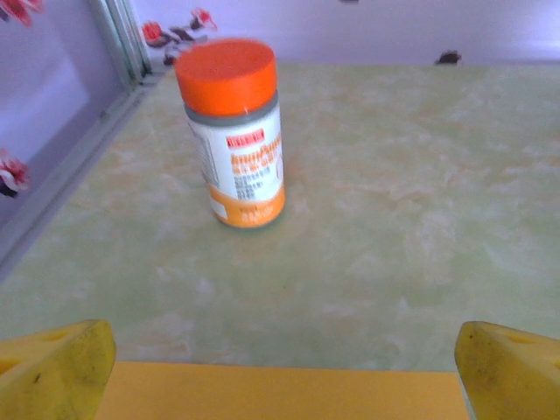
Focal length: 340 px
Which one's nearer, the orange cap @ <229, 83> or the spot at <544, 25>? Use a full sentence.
In this photo, of the orange cap @ <229, 83> and the spot at <544, 25>, the one closer to the camera is the orange cap @ <229, 83>.
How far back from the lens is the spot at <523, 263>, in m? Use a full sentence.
The spot at <523, 263> appears at a camera distance of 0.207 meters.
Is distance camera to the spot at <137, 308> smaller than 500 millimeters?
Yes.
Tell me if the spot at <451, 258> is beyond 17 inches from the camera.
No.
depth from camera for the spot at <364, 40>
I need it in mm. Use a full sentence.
The spot at <364, 40> lies at roughly 411 millimeters from the camera.
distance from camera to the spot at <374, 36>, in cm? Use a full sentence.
The spot at <374, 36> sits 40.5 centimeters from the camera.
